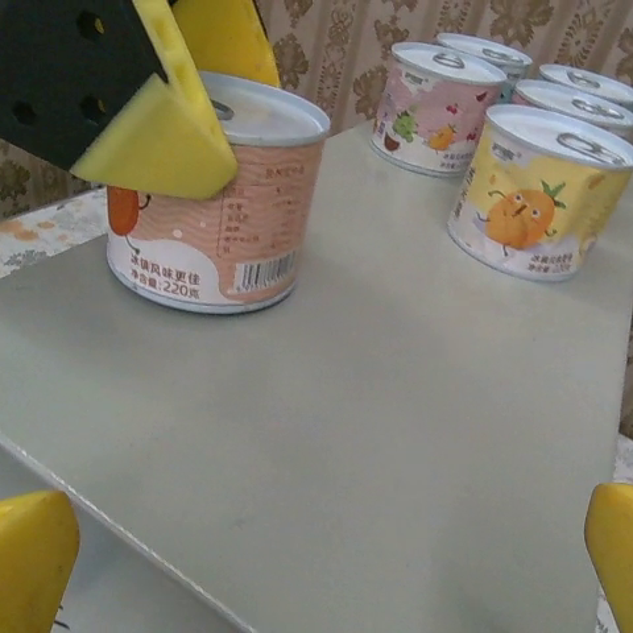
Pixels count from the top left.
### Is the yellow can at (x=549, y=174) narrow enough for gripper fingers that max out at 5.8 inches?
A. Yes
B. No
A

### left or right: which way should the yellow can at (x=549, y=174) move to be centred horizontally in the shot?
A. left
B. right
A

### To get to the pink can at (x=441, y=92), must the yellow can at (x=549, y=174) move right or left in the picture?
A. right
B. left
B

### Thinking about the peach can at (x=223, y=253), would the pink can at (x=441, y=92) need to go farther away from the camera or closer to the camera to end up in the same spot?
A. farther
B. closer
B

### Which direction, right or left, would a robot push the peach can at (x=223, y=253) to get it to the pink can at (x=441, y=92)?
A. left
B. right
B

